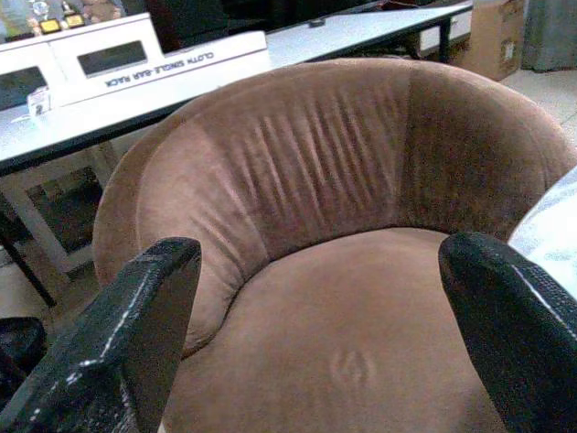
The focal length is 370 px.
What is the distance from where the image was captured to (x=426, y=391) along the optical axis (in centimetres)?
50.4

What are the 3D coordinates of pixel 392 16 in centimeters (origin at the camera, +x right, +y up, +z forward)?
(36.8, 70.6, 131.3)

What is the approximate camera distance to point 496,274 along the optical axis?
76 millimetres

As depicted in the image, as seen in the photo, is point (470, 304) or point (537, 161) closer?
point (470, 304)

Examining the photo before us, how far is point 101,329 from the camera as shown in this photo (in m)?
0.06

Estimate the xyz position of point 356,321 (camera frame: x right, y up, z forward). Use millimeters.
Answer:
(111, -173, 612)

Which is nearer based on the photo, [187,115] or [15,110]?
[187,115]

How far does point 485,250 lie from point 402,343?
52.8 cm

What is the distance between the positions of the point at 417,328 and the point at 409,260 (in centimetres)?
17.7

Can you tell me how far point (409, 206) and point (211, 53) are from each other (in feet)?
2.55

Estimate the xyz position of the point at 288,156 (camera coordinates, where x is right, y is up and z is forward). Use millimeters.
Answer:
(0, 126, 790)

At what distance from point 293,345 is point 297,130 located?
43.5cm

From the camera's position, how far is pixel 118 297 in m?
0.07

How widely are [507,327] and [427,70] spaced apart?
2.707 ft

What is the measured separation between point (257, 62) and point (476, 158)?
646 mm

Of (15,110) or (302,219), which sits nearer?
(302,219)

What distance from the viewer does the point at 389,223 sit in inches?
33.62

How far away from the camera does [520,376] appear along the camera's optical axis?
6.9cm

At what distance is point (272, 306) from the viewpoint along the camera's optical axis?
2.312 feet

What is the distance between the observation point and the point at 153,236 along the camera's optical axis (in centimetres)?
60.5

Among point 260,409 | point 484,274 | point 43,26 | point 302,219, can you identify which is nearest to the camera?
point 484,274

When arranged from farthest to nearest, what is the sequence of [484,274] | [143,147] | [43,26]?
[43,26] > [143,147] > [484,274]

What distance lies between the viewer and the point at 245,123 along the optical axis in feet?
2.54
